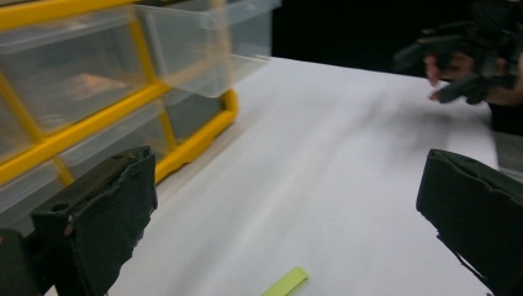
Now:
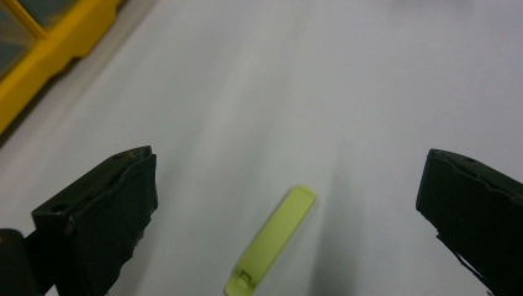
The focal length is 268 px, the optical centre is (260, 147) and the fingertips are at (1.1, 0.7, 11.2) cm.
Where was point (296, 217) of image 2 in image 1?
[291, 286]
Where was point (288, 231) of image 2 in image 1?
[283, 293]
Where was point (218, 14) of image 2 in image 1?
[274, 150]
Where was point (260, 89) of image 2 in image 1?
[289, 203]
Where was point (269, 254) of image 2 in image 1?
out of view
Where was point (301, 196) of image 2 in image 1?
[298, 274]
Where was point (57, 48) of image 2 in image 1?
[179, 157]
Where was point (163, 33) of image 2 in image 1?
[237, 157]
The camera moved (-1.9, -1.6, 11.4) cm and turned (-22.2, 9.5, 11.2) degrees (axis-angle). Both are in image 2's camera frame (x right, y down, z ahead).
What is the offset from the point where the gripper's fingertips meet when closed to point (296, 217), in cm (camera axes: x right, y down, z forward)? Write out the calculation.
Same point in image 1: (291, 286)
Lens distortion: small
Corrected for the turn = (291, 286) rotated by (22.2, -9.5, -11.2) degrees = (259, 168)
Disparity in y = 168 − 217 = -49 px
Pixels from centre = 168 − 147 = 21 px
Depth = (focal length × move down − pixels from centre × move ahead) / disparity = (268 × (-1.6) − 21 × 11.4) / (-49) = (-428.8 − 239.4) / (-49) = -668.2 / (-49) = 13.6 cm
Right of the camera = (x − centre x) × depth / focal length = (296 − 260) × 13.6 / 268 = 1.8 cm
Down from the camera = (y − centre y) × depth / focal length = (217 − 147) × 13.6 / 268 = 3.6 cm
Offset = (right, down, depth) − fingertips = (1.8, 3.6, 13.6) − (1.1, 0.7, 11.2) = (0.7, 2.9, 2.4) cm
Would closing now pinch that exact spot? no
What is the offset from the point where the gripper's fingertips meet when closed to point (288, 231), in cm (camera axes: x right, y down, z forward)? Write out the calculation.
Same point in image 1: (283, 293)
Lens distortion: small
Corrected for the turn = (283, 293) rotated by (22.2, -9.5, -11.2) degrees = (253, 175)
Disparity in y = 175 − 231 = -56 px
Pixels from centre = 175 − 147 = 28 px
Depth = (focal length × move down − pixels from centre × move ahead) / disparity = (268 × (-1.6) − 28 × 11.4) / (-56) = (-428.8 − 319.2) / (-56) = -748 / (-56) = 13.4 cm
Right of the camera = (x − centre x) × depth / focal length = (288 − 260) × 13.4 / 268 = 1.4 cm
Down from the camera = (y − centre y) × depth / focal length = (231 − 147) × 13.4 / 268 = 4.2 cm
Offset = (right, down, depth) − fingertips = (1.4, 4.2, 13.4) − (1.1, 0.7, 11.2) = (0.3, 3.5, 2.2) cm
Would closing now pinch that exact spot? no
